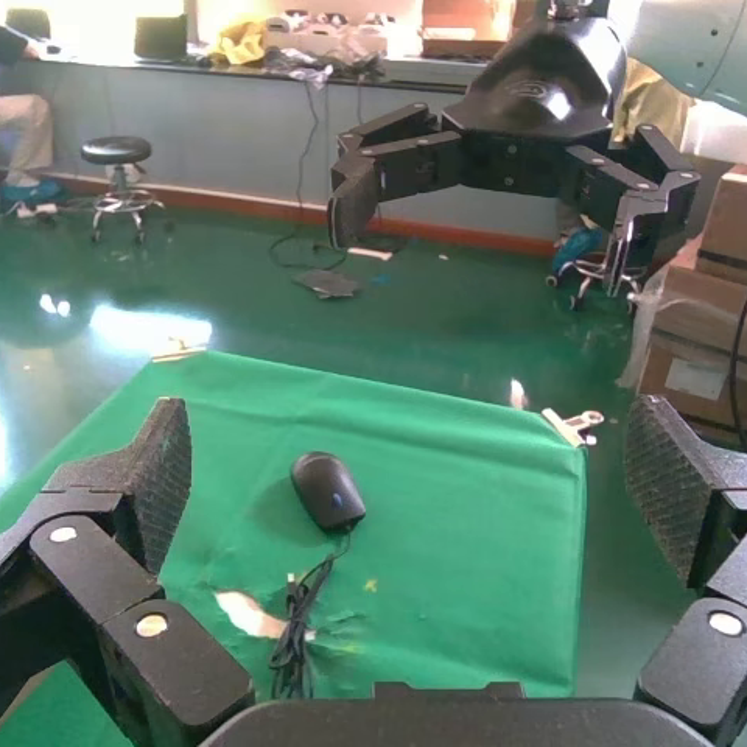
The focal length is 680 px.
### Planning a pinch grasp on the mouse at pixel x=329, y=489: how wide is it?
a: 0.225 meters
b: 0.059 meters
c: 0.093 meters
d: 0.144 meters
b

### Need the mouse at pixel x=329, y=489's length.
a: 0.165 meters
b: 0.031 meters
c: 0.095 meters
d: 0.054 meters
c

